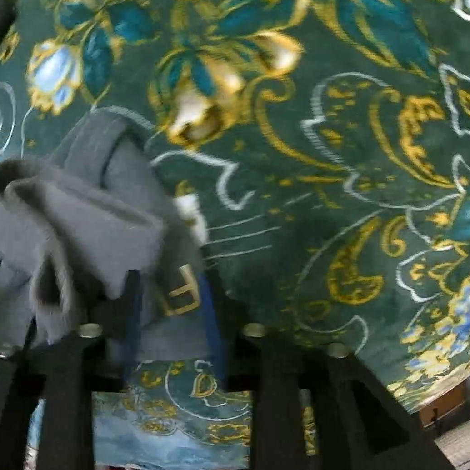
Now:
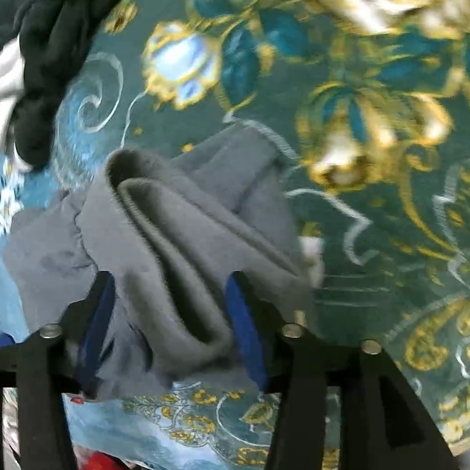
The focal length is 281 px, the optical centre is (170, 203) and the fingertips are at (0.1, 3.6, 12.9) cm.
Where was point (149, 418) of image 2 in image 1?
[116, 415]
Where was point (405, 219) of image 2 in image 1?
[274, 152]
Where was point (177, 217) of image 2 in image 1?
[59, 205]
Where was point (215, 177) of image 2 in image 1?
[79, 162]
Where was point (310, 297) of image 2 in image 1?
[198, 255]
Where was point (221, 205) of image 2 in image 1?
[88, 184]
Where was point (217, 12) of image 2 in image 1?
[77, 21]
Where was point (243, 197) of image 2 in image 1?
[103, 172]
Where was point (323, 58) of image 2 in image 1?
[163, 32]
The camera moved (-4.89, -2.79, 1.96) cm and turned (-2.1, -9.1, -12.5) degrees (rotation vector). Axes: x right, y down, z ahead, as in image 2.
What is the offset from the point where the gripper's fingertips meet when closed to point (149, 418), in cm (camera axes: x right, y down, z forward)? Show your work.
In image 1: (116, 415)
Lens distortion: too large to triangulate
Depth ≈ 26.4 cm
Right of the camera ≈ -2.5 cm
Down from the camera ≈ 26.0 cm
Offset = (right, down, depth) - fingertips = (-2.5, 26.0, 26.4) - (0.1, 3.6, 12.9) = (-2.6, 22.4, 13.5) cm
Between the fingers? no
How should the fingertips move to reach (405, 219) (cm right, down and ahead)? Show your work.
In image 1: (274, 152)
Lens distortion: too large to triangulate
Depth ≈ 12.2 cm
Right of the camera ≈ 13.9 cm
Down from the camera ≈ 1.0 cm
Offset = (right, down, depth) - fingertips = (13.9, 1.0, 12.2) - (0.1, 3.6, 12.9) = (13.8, -2.6, -0.7) cm
Between the fingers? no
